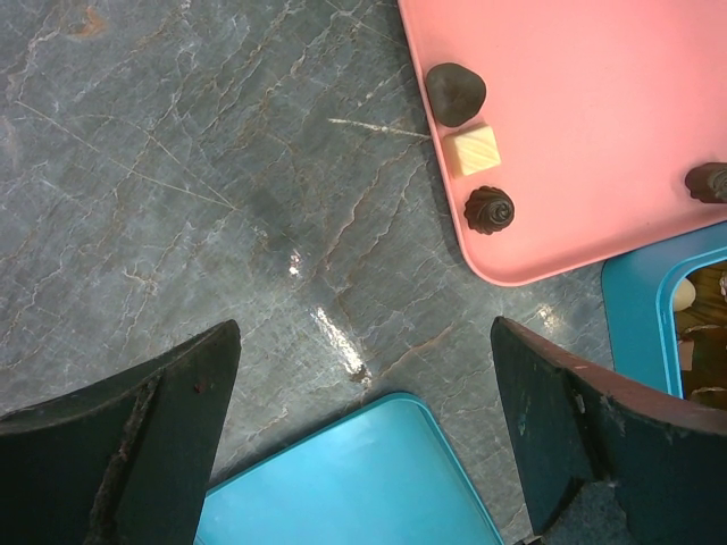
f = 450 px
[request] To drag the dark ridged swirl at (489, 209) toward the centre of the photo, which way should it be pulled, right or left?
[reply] left
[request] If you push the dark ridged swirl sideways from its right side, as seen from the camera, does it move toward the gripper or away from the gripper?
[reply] toward the gripper
